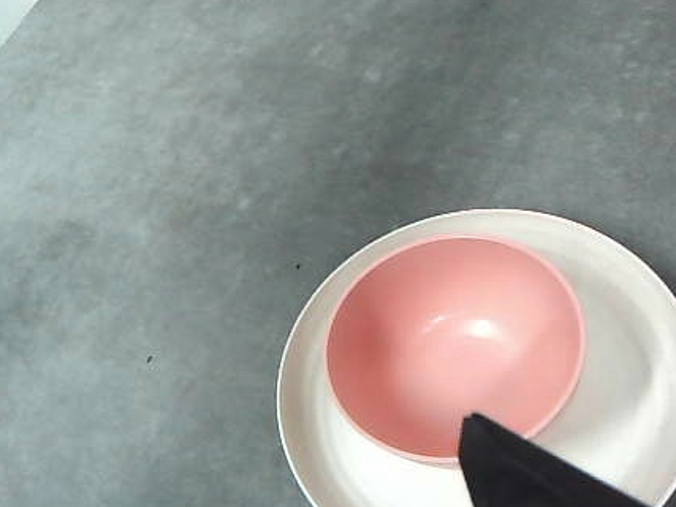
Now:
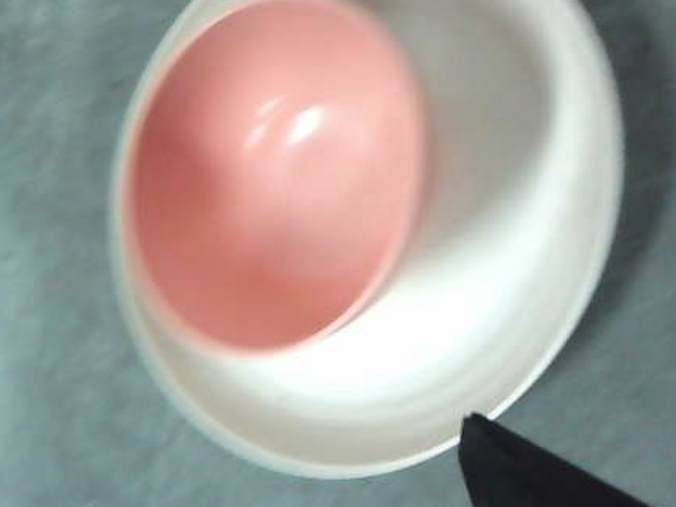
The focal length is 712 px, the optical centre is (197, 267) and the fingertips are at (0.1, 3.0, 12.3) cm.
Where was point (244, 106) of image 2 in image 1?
[425, 305]
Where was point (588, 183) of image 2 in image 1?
out of view
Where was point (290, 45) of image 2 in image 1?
[483, 273]
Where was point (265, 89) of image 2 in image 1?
[445, 298]
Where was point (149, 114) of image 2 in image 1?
[361, 282]
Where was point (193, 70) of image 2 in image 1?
[404, 266]
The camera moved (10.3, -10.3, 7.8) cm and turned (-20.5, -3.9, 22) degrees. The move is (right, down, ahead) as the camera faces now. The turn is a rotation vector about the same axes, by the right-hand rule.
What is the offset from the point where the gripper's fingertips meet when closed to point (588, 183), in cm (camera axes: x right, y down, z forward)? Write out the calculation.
Same point in image 1: out of view, so can't triangulate
Depth by eye ≈ 21.6 cm
Right of the camera = (x − centre x) × depth ÷ focal length = (588 − 197) × 21.6 ÷ 712 = 11.9 cm
Down from the camera = (y − centre y) × depth ÷ focal length = (183 − 267) × 21.6 ÷ 712 = -2.5 cm
From the fingertips = (right, down, depth) − fingertips = (11.9, -2.5, 21.6) − (0.1, 3.0, 12.3) = (11.8, -5.5, 9.3) cm
Is that point where the fingertips would close? no
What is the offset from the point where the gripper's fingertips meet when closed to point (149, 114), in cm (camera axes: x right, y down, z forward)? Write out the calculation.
Same point in image 1: (361, 282)
Lens distortion: small
Corrected for the turn = (361, 282) rotated by (20.5, 3.9, -22) degrees = (368, -59)
Parallax in x = 368 − 149 = 219 px
Pixels from centre = 368 − 197 = 171 px
Depth = (focal length × move right − pixels from centre × move ahead) ÷ parallax = (712 × 10.3 − 171 × 7.8) ÷ 219 = (7333.6 − 1333.8) ÷ 219 = 5999.8 ÷ 219 = 27.4 cm
Right of the camera = (x − centre x) × depth ÷ focal length = (149 − 197) × 27.4 ÷ 712 = -1.8 cm
Down from the camera = (y − centre y) × depth ÷ focal length = (114 − 267) × 27.4 ÷ 712 = -5.9 cm
From the fingertips = (right, down, depth) − fingertips = (-1.8, -5.9, 27.4) − (0.1, 3.0, 12.3) = (-1.9, -8.9, 15.1) cm
Is that point where the fingertips would close? no
